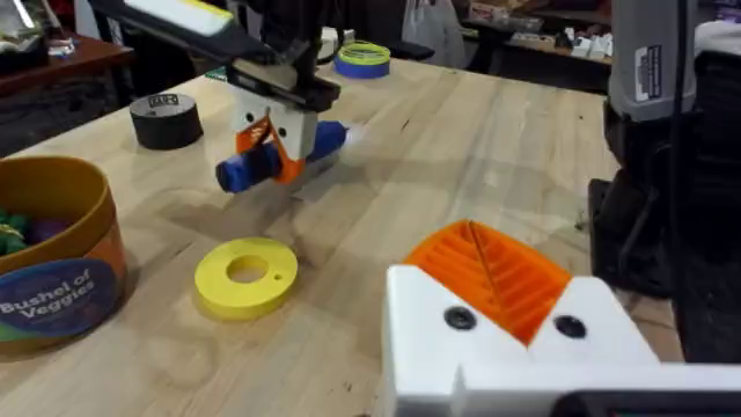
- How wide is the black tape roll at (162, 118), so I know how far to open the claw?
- approximately 8.1 cm
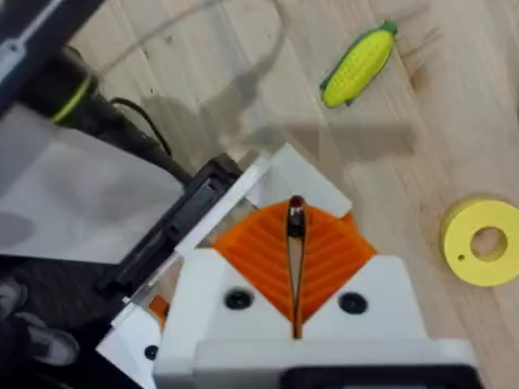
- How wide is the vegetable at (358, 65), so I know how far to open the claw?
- approximately 3.5 cm
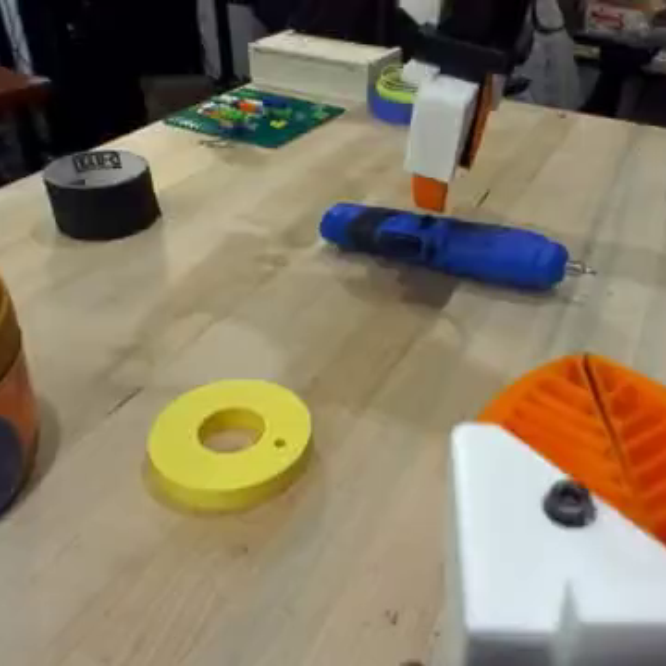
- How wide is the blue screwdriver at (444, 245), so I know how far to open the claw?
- approximately 4.6 cm
